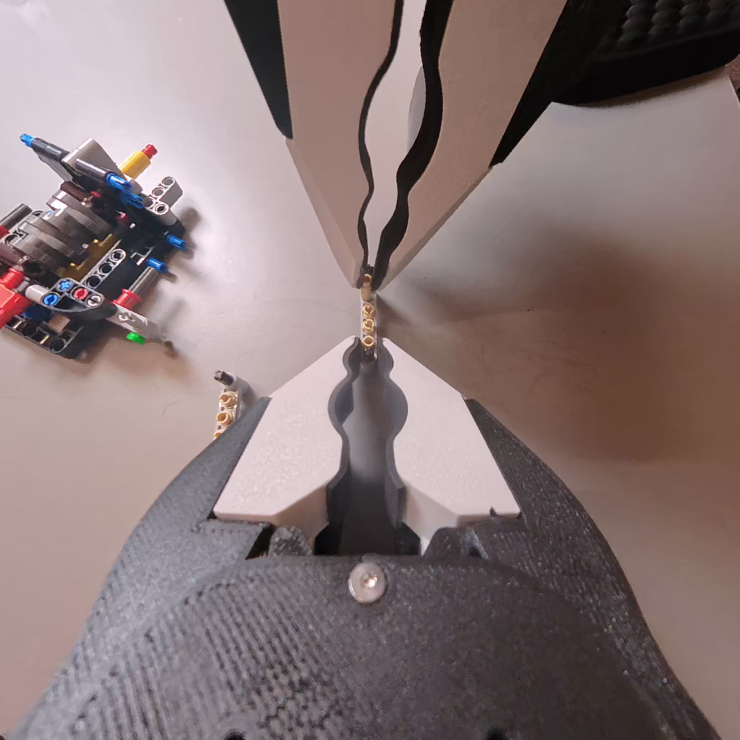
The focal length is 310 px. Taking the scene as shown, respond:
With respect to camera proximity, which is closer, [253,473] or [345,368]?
[253,473]

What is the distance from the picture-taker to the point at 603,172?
0.191m

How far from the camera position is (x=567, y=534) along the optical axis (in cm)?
6.1

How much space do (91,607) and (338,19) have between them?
0.207 metres

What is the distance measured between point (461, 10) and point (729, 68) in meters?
0.364

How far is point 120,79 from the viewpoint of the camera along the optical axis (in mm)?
202

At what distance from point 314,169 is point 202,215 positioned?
119 mm

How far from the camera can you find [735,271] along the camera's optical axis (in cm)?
17.3

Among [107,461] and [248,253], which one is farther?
[248,253]

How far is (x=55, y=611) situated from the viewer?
0.403ft

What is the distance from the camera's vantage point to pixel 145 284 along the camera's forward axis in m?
0.148

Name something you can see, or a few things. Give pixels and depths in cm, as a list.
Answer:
- desk (600,200): 18.5 cm

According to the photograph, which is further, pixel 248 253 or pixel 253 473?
pixel 248 253

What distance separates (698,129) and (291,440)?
316 millimetres

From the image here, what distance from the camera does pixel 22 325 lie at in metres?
0.143

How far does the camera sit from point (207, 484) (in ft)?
0.229

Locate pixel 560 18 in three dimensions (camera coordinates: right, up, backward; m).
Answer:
(0.042, 0.078, -0.069)

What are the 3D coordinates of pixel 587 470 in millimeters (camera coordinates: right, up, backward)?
(100, -46, -143)
